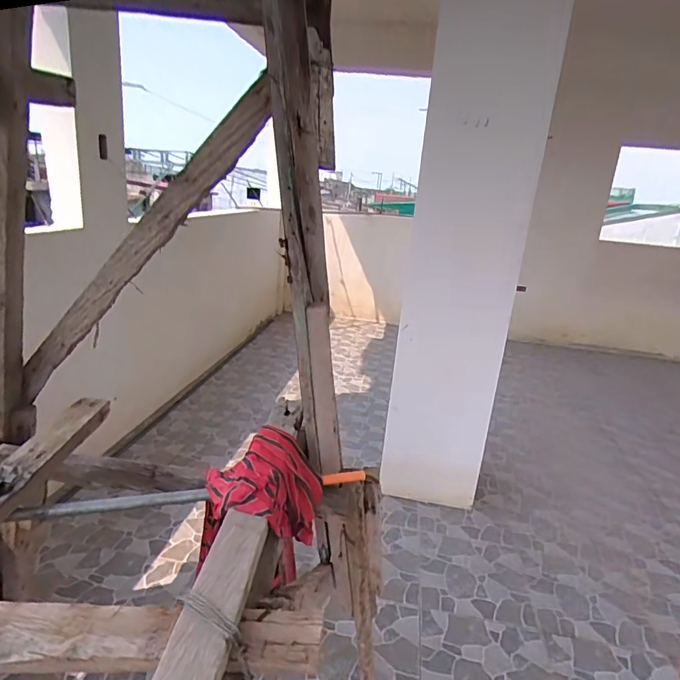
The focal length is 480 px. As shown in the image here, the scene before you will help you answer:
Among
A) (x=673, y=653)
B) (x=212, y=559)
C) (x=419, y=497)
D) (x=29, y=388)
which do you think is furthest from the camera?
(x=419, y=497)

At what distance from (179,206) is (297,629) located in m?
0.898

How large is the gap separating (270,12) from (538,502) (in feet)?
7.422

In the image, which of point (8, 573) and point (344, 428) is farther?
point (344, 428)

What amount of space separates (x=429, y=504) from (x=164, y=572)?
1.160m

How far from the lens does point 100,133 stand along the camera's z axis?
216.6cm

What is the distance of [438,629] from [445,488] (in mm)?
757

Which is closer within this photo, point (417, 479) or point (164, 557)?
point (164, 557)

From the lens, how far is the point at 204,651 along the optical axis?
60.5 centimetres

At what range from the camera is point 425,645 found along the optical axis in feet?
5.038

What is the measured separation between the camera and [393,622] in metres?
1.601

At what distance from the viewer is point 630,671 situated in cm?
150.6

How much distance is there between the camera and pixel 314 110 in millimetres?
901

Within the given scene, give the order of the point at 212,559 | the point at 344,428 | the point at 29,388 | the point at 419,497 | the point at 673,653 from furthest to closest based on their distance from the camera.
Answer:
the point at 344,428 > the point at 419,497 > the point at 673,653 > the point at 29,388 > the point at 212,559

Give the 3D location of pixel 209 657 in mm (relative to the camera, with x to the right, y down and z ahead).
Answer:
(-161, 393, 599)

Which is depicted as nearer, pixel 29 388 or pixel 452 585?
pixel 29 388

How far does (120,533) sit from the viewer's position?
1910 mm

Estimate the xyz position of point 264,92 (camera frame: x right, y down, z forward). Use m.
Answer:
(-0.169, -0.555, 1.087)

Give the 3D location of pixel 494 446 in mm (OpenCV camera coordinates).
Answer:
(884, 609, 2779)

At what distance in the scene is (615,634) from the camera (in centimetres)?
163.4

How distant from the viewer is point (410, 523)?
2.109 m

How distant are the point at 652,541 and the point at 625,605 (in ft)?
1.574

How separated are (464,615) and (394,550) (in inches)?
14.57
